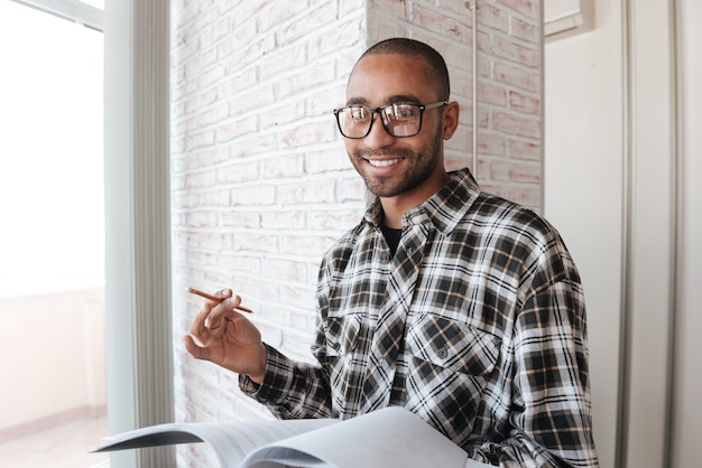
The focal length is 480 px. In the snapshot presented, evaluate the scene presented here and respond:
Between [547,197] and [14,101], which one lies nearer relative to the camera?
[14,101]

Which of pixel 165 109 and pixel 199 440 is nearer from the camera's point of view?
pixel 199 440

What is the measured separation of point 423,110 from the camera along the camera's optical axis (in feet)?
2.56

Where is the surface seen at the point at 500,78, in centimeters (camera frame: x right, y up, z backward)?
(45, 47, -145)

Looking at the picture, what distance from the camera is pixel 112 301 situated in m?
1.82

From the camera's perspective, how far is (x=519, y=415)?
664 mm

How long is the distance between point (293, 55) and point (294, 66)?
0.11 ft

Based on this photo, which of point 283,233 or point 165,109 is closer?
point 283,233

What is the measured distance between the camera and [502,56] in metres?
1.45

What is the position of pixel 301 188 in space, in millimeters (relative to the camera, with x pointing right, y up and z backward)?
(-143, 130, -1366)

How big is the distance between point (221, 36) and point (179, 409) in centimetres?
155

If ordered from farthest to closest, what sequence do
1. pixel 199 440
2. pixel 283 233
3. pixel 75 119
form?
pixel 75 119, pixel 283 233, pixel 199 440

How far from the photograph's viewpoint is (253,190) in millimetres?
1586

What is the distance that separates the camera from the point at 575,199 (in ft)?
6.98

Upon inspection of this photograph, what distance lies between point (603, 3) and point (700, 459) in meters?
1.82

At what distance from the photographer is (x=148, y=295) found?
186 centimetres

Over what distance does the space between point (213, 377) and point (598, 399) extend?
63.8 inches

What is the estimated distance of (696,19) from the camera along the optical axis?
171cm

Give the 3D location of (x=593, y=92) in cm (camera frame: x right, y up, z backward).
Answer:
(104, 61, -204)

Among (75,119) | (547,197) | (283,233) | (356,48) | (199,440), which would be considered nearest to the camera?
(199,440)

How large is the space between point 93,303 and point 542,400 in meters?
1.69

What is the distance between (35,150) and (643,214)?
2.25 m

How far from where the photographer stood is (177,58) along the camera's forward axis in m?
2.04
